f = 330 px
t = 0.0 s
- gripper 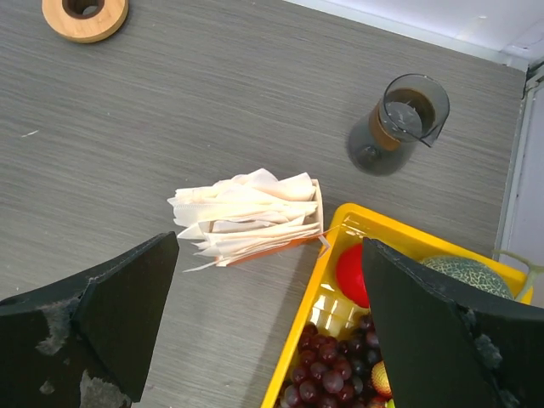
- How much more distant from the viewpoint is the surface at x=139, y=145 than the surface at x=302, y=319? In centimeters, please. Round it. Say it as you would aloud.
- ten centimetres
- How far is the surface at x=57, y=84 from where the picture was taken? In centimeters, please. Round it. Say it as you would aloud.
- forty-nine centimetres
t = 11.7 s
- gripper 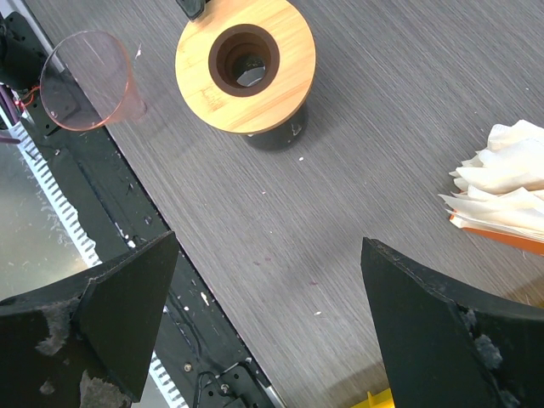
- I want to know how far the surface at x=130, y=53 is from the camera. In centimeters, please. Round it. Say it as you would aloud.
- forty-seven centimetres
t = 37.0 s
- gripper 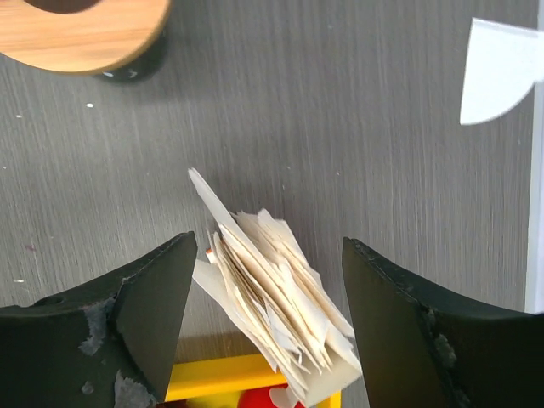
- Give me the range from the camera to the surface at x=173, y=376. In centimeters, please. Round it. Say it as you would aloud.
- thirty-four centimetres
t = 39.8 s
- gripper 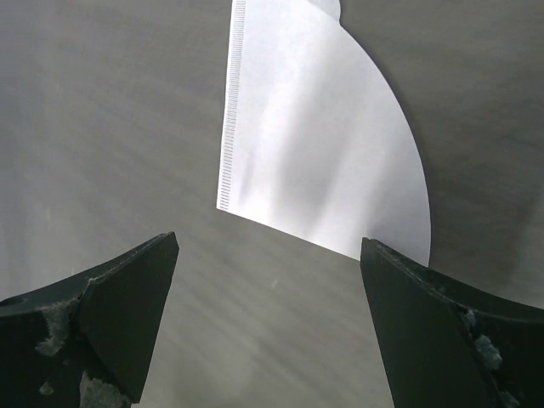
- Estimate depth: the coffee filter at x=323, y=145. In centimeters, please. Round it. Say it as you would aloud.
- fifteen centimetres
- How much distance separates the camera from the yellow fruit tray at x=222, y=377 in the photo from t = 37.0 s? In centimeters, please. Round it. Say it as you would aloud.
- thirty-three centimetres
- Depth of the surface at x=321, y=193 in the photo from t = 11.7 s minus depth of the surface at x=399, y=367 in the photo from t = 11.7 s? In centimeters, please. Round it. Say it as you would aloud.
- thirty centimetres
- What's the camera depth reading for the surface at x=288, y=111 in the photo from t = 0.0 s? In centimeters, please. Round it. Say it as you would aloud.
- forty-nine centimetres
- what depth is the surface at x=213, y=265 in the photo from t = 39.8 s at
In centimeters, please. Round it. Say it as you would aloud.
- twenty-two centimetres
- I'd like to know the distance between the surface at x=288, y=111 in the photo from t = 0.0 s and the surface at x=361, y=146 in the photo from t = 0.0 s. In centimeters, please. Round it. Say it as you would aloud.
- twelve centimetres
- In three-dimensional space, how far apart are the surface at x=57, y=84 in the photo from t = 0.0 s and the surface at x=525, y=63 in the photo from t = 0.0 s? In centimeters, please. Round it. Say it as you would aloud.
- seventy-two centimetres
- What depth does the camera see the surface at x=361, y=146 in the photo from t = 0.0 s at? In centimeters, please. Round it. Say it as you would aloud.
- forty-three centimetres
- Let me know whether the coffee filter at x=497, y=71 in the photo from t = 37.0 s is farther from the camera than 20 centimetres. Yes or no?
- yes
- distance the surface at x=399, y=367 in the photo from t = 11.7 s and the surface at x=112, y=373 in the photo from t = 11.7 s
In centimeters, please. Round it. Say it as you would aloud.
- nine centimetres
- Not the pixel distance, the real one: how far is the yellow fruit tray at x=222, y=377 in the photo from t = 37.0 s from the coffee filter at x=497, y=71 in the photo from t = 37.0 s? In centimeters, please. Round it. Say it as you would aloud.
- forty-seven centimetres
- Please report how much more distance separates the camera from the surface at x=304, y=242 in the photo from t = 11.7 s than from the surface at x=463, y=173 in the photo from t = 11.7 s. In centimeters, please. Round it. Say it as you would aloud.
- nine centimetres
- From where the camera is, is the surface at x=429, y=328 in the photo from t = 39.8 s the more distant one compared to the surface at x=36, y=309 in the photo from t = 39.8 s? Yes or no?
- yes
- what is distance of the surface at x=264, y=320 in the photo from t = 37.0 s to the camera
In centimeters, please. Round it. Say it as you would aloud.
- twenty-five centimetres
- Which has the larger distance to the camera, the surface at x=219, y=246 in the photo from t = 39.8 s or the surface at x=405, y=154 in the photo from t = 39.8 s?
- the surface at x=219, y=246 in the photo from t = 39.8 s
